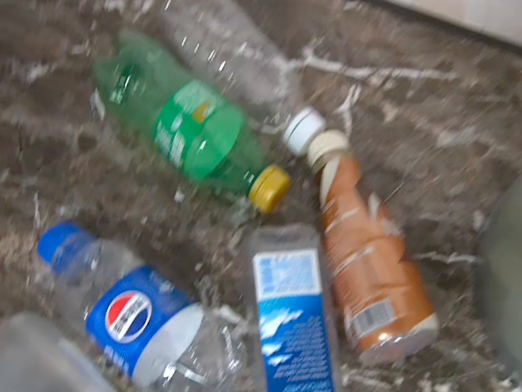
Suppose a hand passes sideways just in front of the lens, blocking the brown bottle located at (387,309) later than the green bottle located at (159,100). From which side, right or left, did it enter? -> left
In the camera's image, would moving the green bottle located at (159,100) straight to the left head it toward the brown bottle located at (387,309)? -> no
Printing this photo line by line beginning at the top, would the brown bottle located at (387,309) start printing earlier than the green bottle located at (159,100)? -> no
